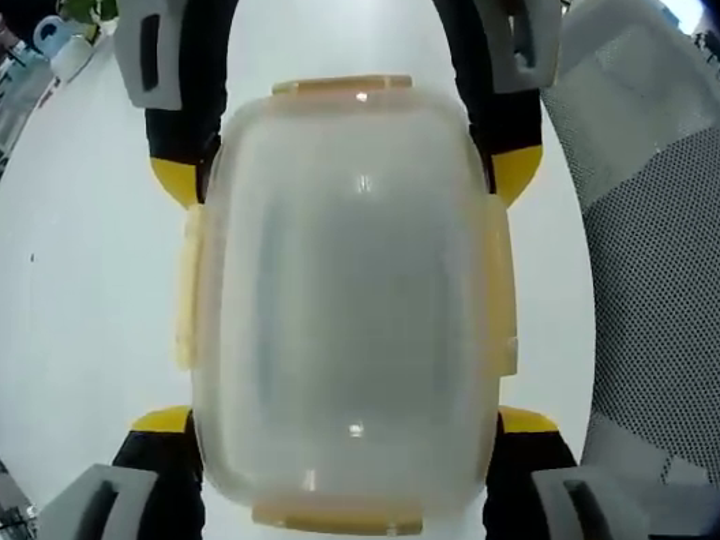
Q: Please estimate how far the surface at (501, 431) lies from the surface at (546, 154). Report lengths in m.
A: 0.200 m
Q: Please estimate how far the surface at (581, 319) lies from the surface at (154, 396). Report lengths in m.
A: 0.302 m
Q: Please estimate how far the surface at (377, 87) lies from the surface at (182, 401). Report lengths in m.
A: 0.213 m
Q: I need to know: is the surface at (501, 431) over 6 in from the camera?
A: No
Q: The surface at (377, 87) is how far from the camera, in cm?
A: 10.6 cm
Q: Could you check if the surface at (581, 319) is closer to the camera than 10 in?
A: Yes
